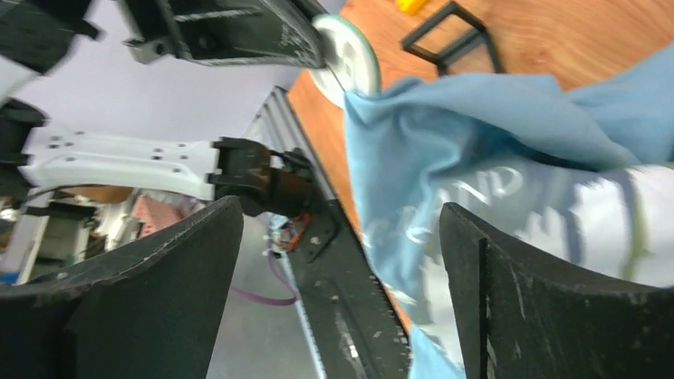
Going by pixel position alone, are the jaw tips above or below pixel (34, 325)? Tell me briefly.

The jaw tips appear above pixel (34, 325) in the photo.

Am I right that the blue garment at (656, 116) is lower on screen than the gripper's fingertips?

No.

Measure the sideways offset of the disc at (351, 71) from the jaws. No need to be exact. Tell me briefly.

Roughly 5 mm right for the disc at (351, 71).

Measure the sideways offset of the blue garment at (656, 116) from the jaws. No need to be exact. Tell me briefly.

Roughly 189 mm right for the blue garment at (656, 116).

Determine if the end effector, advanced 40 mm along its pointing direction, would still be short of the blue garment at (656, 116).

Yes.

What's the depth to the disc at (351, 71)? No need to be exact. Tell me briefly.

159 mm, roughly.

